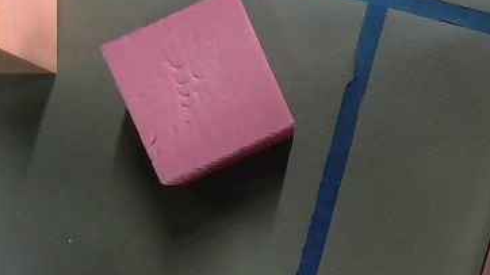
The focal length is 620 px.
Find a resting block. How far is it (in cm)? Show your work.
Position in the image: (194, 77)
Opposite edges: (168, 18), (232, 162)
Size in the image = sqrt((232 - 168)^2 + (162 - 18)^2) = 158 px
Real size: about 6.0 cm
Distance = focal length * real size / size in the image = 620 * 6.0 / 158 = 23.5 cm
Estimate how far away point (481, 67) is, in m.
0.30
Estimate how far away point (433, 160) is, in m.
0.30
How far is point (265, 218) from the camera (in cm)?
30.0
